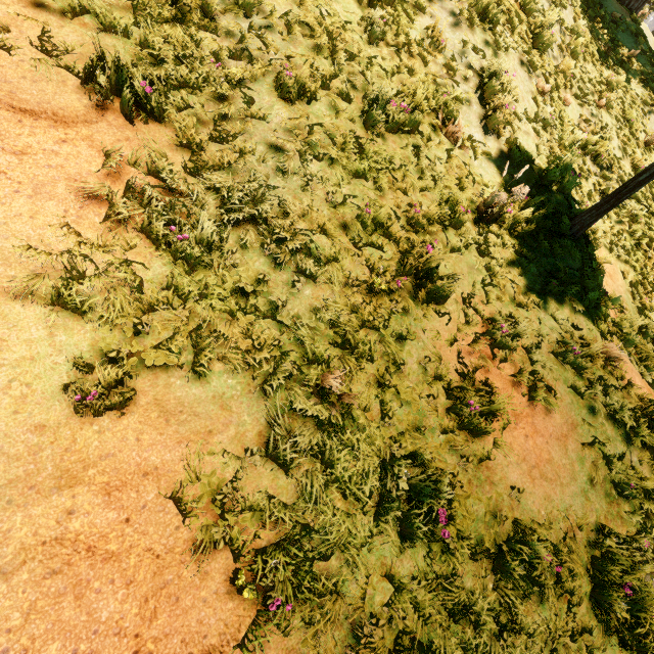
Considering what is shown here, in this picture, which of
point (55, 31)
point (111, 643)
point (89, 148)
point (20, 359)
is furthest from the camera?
point (55, 31)

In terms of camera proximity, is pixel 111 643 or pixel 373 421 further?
pixel 373 421

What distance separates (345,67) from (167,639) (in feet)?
18.9

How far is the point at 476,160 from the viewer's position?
5109mm

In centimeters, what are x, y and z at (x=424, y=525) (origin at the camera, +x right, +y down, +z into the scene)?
(80, 164, 270)

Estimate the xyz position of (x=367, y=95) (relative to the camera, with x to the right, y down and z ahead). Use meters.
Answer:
(0.50, -2.88, 4.07)

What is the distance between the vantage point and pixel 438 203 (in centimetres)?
426

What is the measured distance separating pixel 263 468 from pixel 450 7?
25.0 ft

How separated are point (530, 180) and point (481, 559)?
18.3ft

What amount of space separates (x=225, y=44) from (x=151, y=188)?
2177 millimetres

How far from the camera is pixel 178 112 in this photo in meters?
3.19

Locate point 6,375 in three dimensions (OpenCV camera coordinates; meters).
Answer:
(-2.00, 0.30, 2.04)

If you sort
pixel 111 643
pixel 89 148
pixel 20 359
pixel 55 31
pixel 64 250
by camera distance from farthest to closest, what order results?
pixel 55 31 > pixel 89 148 > pixel 64 250 > pixel 20 359 > pixel 111 643

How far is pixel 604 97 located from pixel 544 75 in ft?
15.0

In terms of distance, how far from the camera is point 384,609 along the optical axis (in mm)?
2443

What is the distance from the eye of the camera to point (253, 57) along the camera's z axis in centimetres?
370

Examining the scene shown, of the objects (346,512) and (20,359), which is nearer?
(20,359)

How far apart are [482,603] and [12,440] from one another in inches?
140

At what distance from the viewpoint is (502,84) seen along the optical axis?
5.09 meters

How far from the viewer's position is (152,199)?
2.76 meters

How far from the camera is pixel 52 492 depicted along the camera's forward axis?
6.48ft

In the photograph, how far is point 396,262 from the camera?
11.6 feet

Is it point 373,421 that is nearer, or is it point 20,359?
point 20,359
